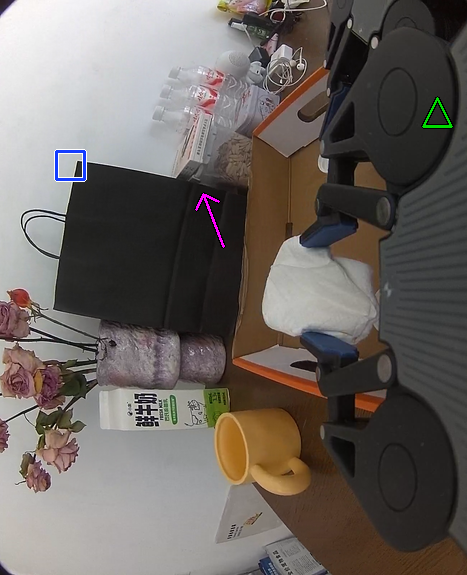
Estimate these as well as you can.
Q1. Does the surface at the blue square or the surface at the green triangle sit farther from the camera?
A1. The surface at the blue square

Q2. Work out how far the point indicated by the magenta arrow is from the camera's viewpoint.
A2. Approximately 0.434 meters

